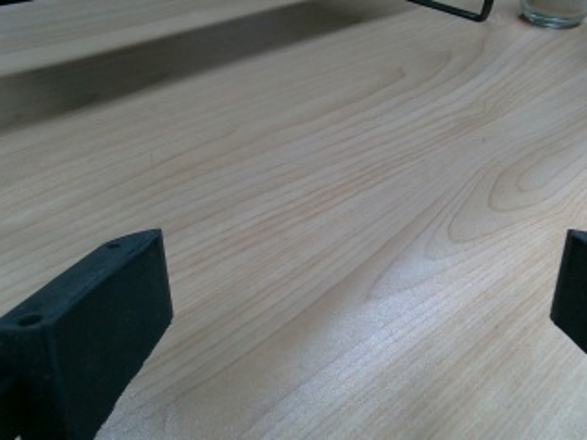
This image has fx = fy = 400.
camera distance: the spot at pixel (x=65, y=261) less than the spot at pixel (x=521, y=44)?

yes

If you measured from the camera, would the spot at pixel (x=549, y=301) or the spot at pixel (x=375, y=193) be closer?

The nearer one is the spot at pixel (x=549, y=301).

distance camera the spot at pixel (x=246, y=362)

Estimated at 4.2 in.

